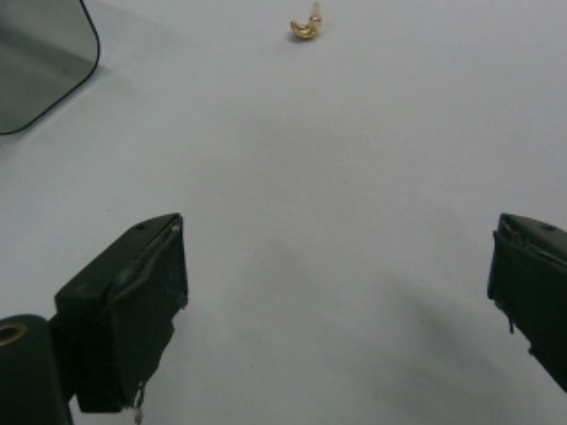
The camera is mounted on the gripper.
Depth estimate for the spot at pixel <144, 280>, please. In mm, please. Approximately 73 mm.
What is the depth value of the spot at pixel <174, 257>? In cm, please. It's roughly 8.7 cm from the lens.
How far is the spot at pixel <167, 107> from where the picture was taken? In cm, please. About 16.1 cm from the camera.
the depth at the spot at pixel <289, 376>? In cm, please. About 10.8 cm.
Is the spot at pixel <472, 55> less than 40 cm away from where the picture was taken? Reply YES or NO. YES
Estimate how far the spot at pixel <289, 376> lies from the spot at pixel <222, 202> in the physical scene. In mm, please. It's about 62 mm.
